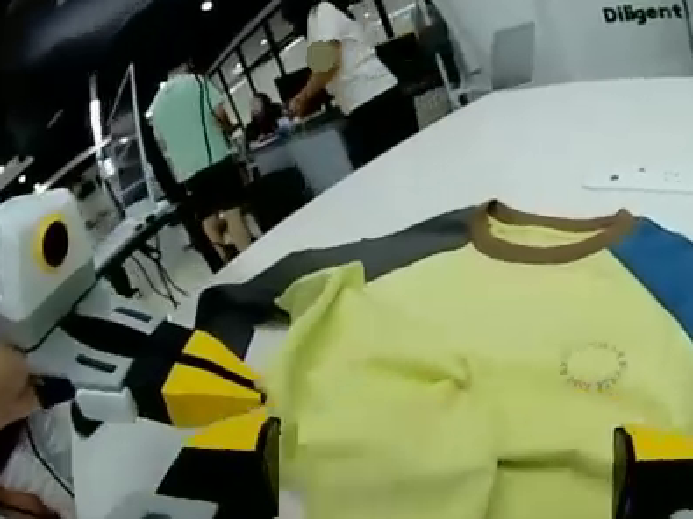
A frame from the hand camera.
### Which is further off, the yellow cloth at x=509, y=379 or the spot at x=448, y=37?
spot at x=448, y=37

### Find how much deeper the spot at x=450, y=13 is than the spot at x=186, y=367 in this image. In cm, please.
180.6

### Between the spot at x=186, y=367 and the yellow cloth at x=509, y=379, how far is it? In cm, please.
16.5

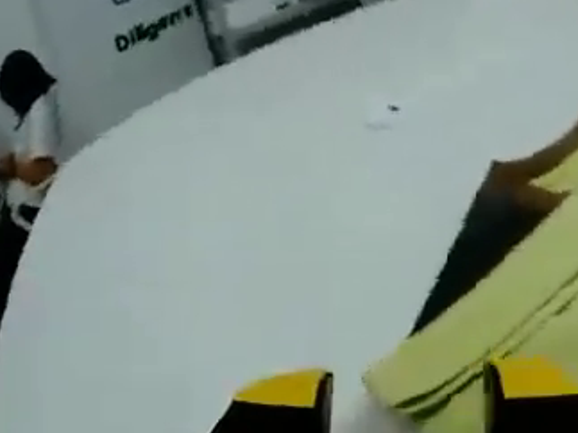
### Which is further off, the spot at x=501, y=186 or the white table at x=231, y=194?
white table at x=231, y=194

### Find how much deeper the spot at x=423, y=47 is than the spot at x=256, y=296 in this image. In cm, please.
23.7

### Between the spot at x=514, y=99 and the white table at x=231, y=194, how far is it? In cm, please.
25.6

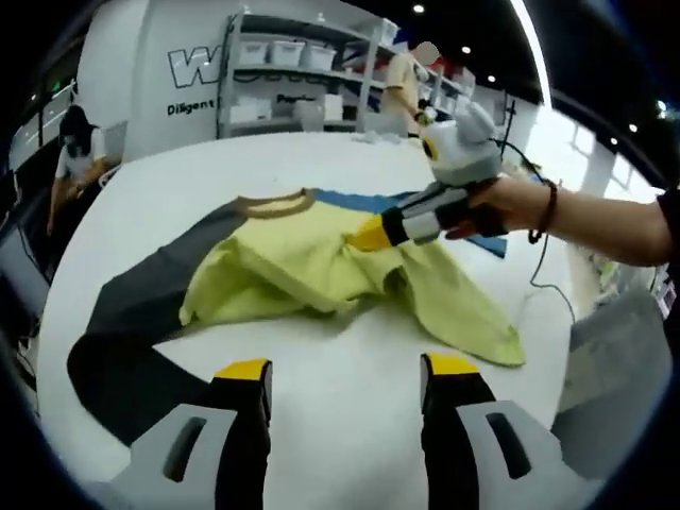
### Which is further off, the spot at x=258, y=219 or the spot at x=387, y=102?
spot at x=387, y=102

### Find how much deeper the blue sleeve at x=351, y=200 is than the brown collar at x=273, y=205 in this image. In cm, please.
5.8

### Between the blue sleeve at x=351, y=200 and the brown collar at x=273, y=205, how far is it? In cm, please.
13.5

